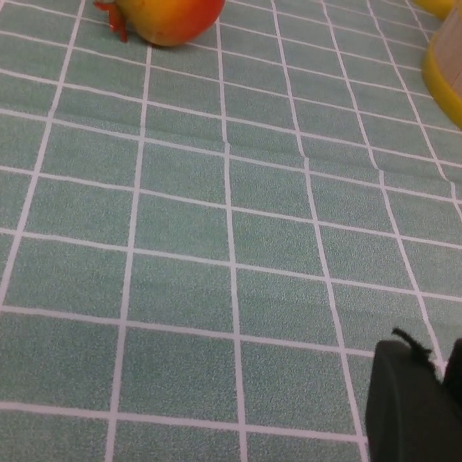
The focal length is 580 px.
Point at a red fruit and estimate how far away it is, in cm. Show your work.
Location: (170, 20)
Edges: (109, 23), (213, 23)
Span in the image = 213 − 109 = 104 px
True span ≈ 6.7 cm
Distance = focal length × true span ÷ span in the image = 580 × 6.7 ÷ 104 = 37.4 cm
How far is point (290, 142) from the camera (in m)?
0.351
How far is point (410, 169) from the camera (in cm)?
36.6
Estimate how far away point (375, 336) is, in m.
0.262
